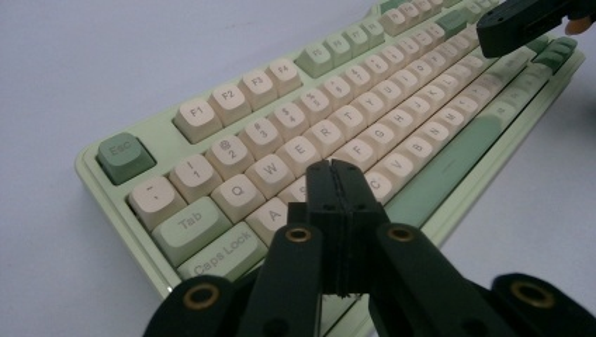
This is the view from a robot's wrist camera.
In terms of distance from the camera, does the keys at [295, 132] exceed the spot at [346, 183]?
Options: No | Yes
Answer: Yes
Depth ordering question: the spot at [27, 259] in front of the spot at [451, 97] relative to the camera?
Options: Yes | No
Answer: Yes
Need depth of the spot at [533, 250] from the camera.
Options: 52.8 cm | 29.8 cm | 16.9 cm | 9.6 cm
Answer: 16.9 cm
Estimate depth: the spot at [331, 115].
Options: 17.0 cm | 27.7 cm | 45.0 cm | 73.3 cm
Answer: 17.0 cm
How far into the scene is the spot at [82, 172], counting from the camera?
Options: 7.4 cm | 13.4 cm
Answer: 13.4 cm
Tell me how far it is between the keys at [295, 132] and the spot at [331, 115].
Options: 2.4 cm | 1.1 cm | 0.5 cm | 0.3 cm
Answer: 2.4 cm
